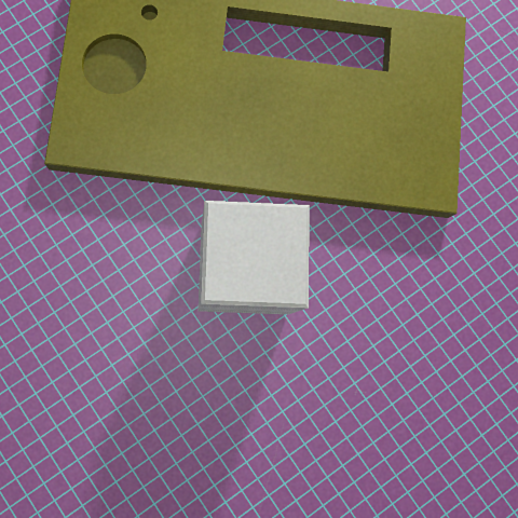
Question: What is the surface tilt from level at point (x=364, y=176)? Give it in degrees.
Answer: 0 deg

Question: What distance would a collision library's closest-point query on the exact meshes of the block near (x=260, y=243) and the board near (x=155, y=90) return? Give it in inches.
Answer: 0.6 inches

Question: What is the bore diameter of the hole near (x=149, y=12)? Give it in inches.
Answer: 0.3 inches

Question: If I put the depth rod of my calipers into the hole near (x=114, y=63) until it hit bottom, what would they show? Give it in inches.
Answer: 0.2 inches

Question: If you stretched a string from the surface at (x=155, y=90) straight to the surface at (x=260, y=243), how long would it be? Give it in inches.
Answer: 4.0 inches

